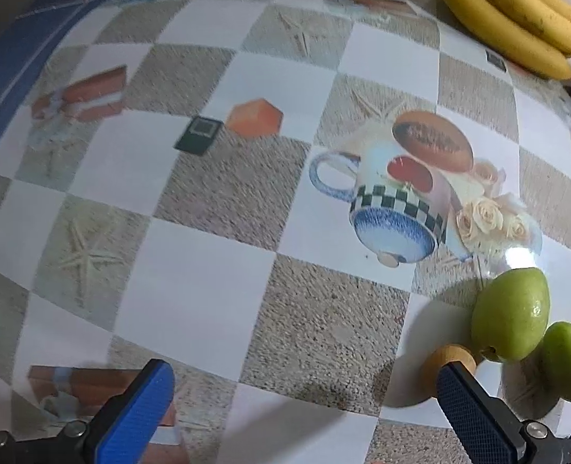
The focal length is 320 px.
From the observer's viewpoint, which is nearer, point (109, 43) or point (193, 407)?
point (193, 407)

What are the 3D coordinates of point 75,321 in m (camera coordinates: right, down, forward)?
(-0.110, 0.042, 0.134)

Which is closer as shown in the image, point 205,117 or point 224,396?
point 224,396

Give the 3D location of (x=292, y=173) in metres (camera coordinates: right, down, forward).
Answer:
(0.003, -0.030, 0.158)

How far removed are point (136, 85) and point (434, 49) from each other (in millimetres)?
214

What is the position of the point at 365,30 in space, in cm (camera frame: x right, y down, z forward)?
(5.6, -15.3, 19.7)

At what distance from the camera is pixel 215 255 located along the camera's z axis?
0.146 m

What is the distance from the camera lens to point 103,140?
0.167 metres

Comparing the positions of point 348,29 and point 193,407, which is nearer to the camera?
point 193,407

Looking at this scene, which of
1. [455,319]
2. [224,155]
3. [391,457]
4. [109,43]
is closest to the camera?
[391,457]

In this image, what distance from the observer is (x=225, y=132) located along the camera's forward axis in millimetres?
166

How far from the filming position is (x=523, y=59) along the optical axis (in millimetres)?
191

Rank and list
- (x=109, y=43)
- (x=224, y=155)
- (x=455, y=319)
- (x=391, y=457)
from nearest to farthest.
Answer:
(x=391, y=457) → (x=455, y=319) → (x=224, y=155) → (x=109, y=43)

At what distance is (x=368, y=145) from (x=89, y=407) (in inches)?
7.98

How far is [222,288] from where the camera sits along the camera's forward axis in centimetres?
14.1

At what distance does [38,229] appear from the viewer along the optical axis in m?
0.150

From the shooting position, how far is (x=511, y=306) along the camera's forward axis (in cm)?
10.7

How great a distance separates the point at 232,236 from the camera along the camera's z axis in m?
0.149

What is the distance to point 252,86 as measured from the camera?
17.7cm

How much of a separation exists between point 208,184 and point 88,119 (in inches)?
4.23

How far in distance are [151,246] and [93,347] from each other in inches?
2.37

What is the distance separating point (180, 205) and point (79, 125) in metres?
0.106

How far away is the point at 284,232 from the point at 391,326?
67mm
